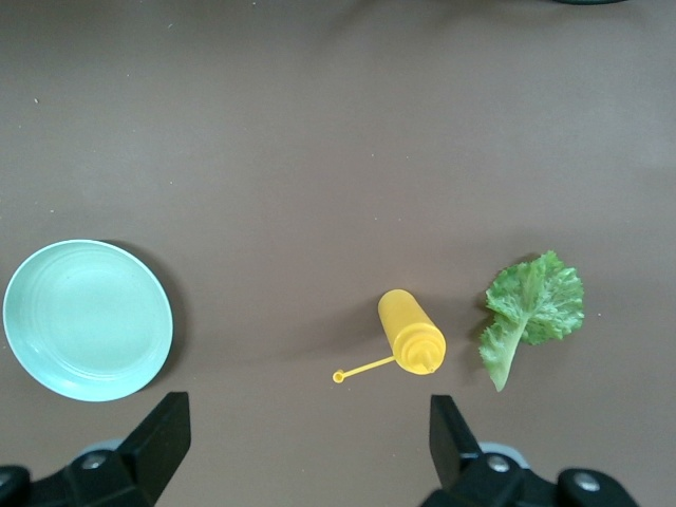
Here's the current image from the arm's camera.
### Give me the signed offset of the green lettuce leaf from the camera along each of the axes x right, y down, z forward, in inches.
9.1, 2.0, 19.2

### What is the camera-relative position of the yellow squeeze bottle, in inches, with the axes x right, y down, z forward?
2.7, 3.0, 14.3

